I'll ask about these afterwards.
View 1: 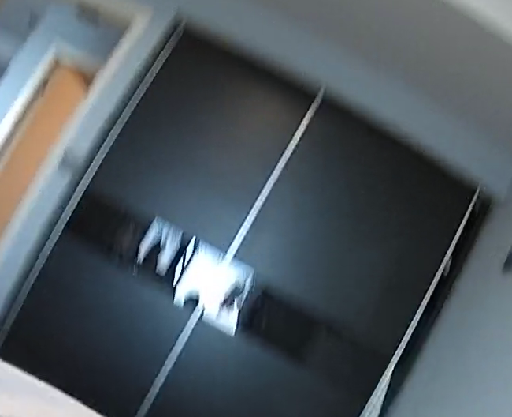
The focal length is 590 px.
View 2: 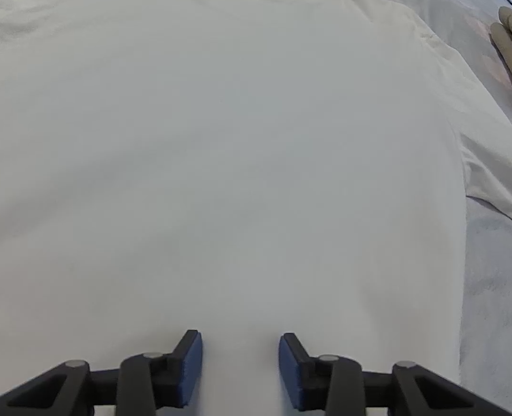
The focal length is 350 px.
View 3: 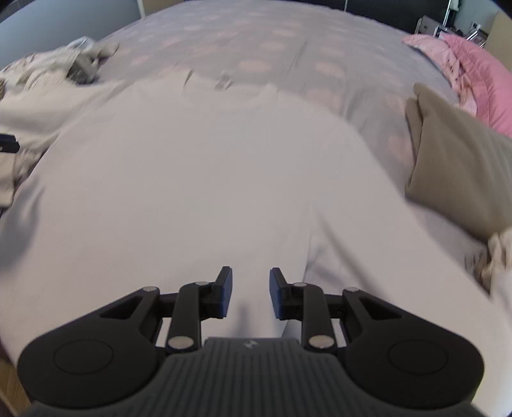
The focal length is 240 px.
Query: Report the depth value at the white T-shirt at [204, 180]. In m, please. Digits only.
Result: 0.29
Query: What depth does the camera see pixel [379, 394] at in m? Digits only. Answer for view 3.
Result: 0.04
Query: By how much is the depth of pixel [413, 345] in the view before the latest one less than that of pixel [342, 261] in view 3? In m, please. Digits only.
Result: 0.07
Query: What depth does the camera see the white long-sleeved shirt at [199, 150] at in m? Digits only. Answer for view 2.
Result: 0.22
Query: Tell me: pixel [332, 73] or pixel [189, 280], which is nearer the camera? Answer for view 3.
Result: pixel [189, 280]
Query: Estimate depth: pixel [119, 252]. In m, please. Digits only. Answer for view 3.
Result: 0.25
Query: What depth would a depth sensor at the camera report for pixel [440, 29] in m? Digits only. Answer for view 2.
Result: 0.40
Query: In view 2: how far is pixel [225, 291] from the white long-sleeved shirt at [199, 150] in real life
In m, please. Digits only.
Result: 0.09
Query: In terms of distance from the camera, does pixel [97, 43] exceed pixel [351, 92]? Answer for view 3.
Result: yep
